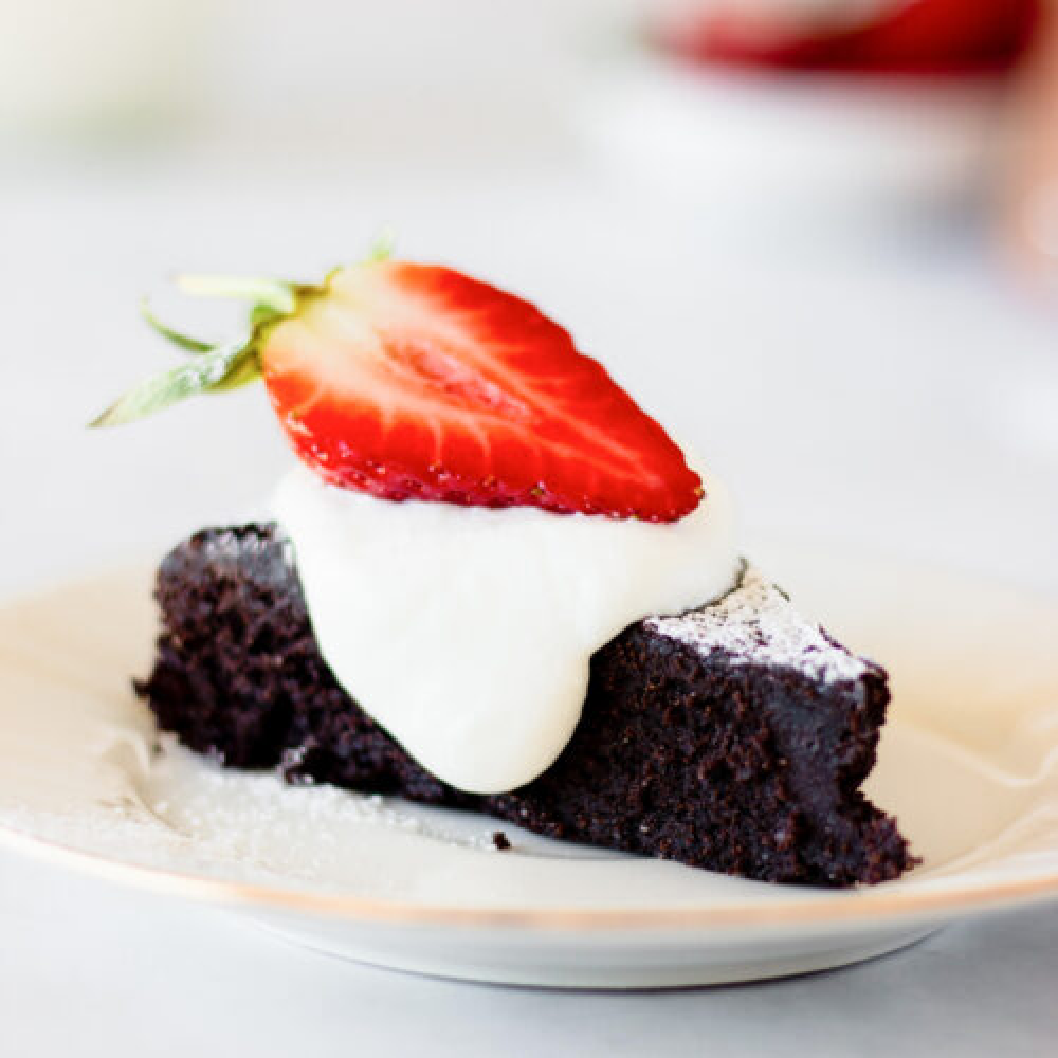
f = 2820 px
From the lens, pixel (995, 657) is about 14.2 in away.
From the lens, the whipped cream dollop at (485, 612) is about 12.5 in away.
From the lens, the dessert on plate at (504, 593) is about 12.5 in away.
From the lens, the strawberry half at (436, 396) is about 12.8 in away.
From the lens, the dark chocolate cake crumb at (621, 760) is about 12.7 in away.
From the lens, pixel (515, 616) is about 12.5 in away.
